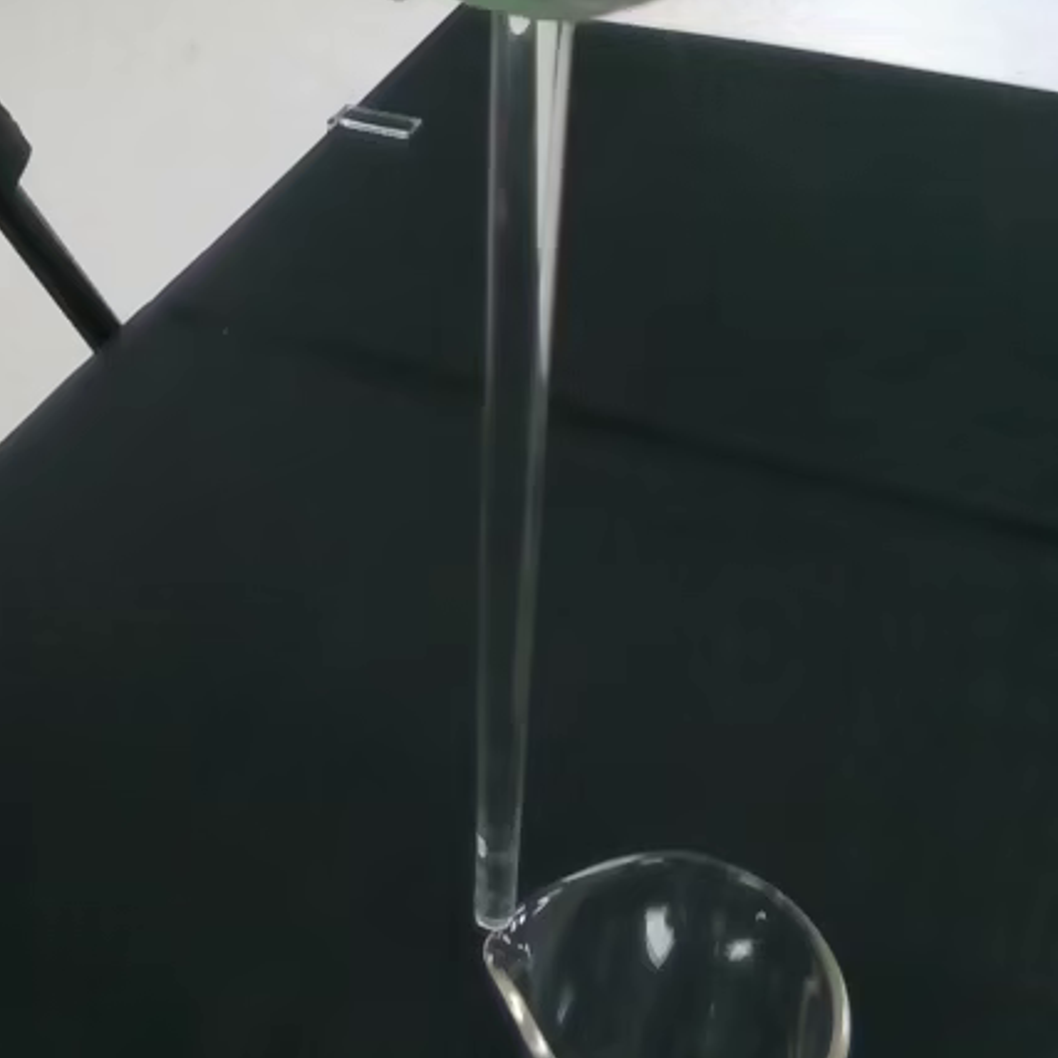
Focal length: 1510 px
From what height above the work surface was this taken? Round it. approximately 0.38 m
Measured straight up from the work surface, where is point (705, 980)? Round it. approximately 0.07 m
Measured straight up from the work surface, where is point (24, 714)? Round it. approximately 0.00 m
